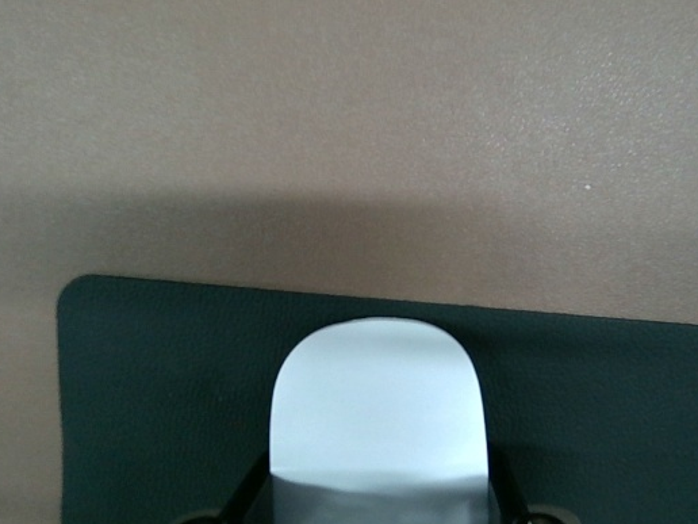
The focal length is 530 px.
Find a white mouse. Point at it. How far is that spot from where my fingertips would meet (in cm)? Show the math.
Where the fingertips would meet: pixel (385, 475), depth ≈ 16.4 cm
White mouse: pixel (379, 413), depth ≈ 13.5 cm
Forward = object depth − fingertip depth = 13.5 − 16.4 = -2.9 cm
Right of the fingertips ≈ 0.0 cm
Down from the fingertips ≈ -2.7 cm
Distance = √(forward² + right² + down²) = √((-2.9)² + 0.0² + (-2.7)²) = 4.0 cm
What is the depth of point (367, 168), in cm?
14.1
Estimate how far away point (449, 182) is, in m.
0.142
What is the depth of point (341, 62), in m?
0.136
